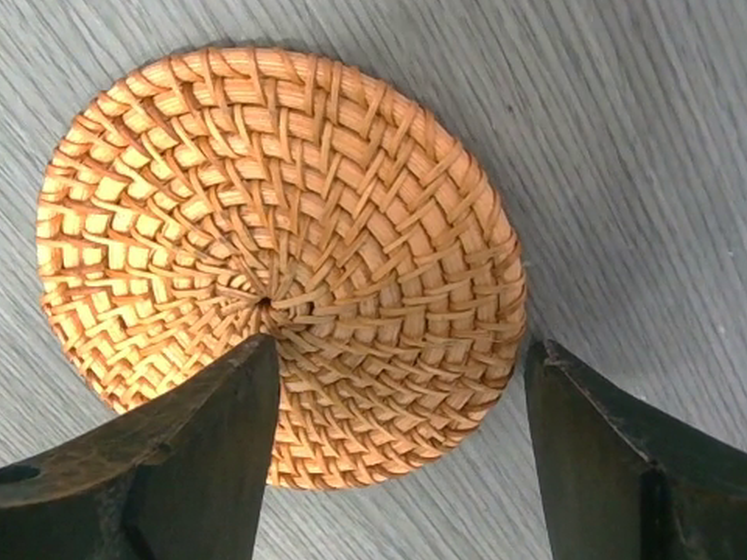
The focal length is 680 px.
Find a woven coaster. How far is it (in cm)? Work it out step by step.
Position in the image: (268, 201)
Edges: (55, 154), (511, 370)
Size in the image = √((511 - 55)² + (370 - 154)²) = 505 px
Actual size ≈ 10.5 cm
Depth = focal length · actual size / size in the image = 680 · 10.5 / 505 = 14.1 cm
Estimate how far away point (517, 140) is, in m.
0.128
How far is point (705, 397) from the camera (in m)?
0.150
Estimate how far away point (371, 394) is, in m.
0.153
